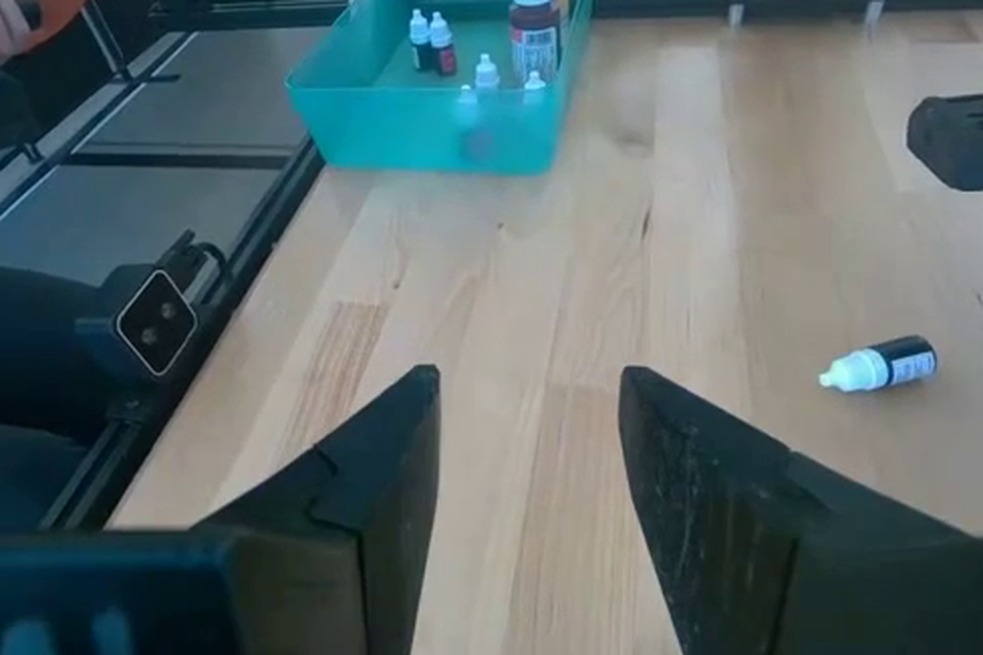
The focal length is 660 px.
Question: If a scanner read the photo column by column starting from the right, which would it reach first: the white cap seen at [484, 67] or the small white-capped bottle seen at [891, 363]?
Answer: the small white-capped bottle

Question: As a shutter curtain closes across the frame starting from the right, which is hidden last, the small white-capped bottle seen at [891, 363] or the white cap seen at [484, 67]?
Answer: the white cap

